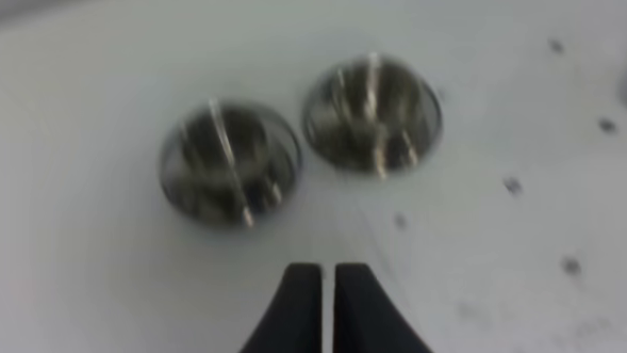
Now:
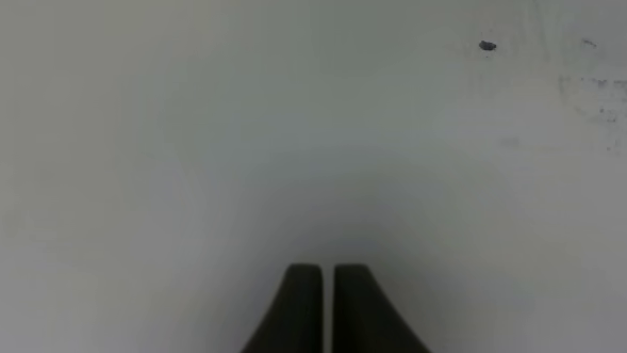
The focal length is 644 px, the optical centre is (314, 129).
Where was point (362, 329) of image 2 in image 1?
on the gripper
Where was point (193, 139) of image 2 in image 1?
out of view
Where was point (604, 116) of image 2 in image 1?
out of view
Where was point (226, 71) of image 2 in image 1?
out of view
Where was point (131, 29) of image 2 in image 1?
out of view
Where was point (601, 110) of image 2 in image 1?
out of view
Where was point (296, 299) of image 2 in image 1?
on the gripper
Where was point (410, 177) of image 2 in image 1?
out of view
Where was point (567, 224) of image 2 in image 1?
out of view
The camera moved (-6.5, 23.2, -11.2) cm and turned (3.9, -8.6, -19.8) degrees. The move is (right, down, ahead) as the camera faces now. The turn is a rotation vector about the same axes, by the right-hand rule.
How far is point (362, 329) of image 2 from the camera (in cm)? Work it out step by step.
In image 1: it moves with the camera, so can't triangulate
Estimated depth ≈ 9.4 cm
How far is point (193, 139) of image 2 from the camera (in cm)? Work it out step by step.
In image 1: out of view, so can't triangulate
Estimated depth ≈ 36.2 cm
